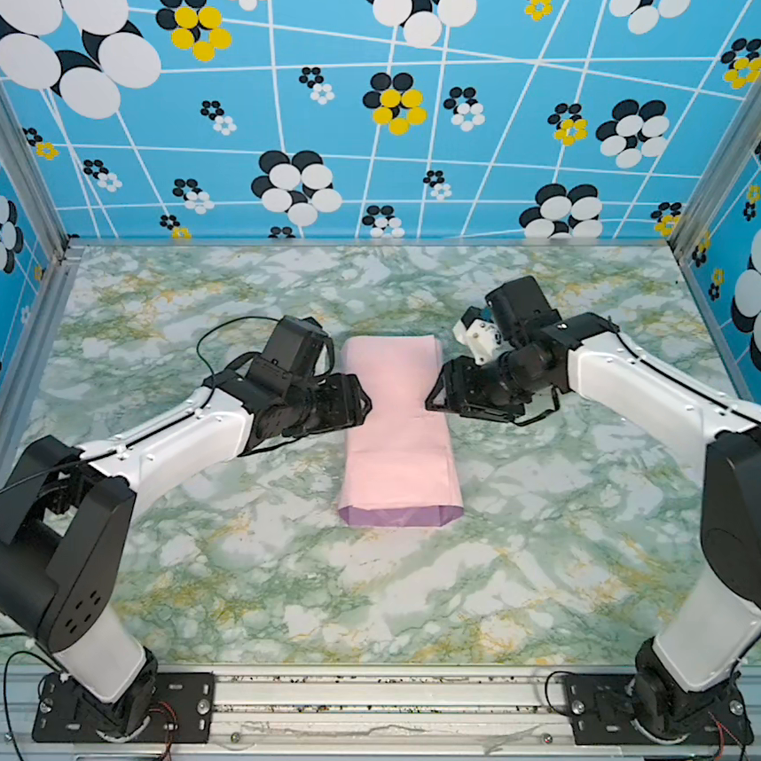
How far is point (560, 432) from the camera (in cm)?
98.4
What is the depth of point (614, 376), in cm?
60.7
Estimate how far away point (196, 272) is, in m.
1.185
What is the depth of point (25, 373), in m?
1.084
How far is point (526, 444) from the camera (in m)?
0.968
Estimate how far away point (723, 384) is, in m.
1.043
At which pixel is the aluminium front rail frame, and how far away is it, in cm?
(286, 737), 74.0 cm
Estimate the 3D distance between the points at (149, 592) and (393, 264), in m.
0.669
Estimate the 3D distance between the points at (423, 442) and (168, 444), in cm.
44.5
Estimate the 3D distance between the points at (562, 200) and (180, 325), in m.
0.724
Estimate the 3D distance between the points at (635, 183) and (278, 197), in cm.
64.3
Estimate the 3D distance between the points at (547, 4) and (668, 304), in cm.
55.0
